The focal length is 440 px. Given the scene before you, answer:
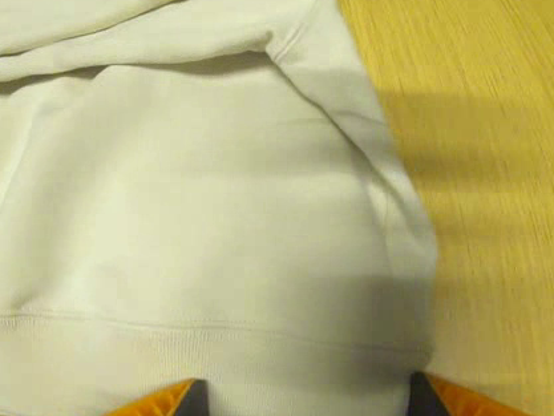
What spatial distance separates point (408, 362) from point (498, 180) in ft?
0.29

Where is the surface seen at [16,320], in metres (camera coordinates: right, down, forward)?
(-0.102, 0.050, 0.137)

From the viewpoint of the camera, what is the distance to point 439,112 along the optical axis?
0.561ft

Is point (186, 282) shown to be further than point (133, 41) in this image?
No

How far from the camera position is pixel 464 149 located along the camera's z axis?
163mm

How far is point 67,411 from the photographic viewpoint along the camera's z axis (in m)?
0.13

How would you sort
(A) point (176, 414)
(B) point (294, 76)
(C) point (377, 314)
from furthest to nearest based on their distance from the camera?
(B) point (294, 76) → (C) point (377, 314) → (A) point (176, 414)

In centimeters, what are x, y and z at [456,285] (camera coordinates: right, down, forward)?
(6.4, 3.2, 14.2)

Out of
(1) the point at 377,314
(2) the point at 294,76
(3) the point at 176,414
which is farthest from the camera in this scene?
(2) the point at 294,76

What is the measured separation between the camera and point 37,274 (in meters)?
0.14

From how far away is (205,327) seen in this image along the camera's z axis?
0.451 ft

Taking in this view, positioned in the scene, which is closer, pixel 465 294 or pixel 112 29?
pixel 465 294

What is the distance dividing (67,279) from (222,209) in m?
0.07

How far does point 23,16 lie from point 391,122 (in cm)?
21.3

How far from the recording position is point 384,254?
14.5cm

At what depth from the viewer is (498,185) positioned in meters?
0.15

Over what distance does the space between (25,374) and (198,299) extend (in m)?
0.08

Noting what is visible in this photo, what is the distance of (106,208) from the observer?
0.16 meters

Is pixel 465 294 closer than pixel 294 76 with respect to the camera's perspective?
Yes

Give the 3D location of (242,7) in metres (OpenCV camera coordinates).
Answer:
(-0.018, -0.108, 0.182)

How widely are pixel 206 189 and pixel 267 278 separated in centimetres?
4.4

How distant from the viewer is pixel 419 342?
13.4 cm

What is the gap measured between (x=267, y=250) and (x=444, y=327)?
70 millimetres
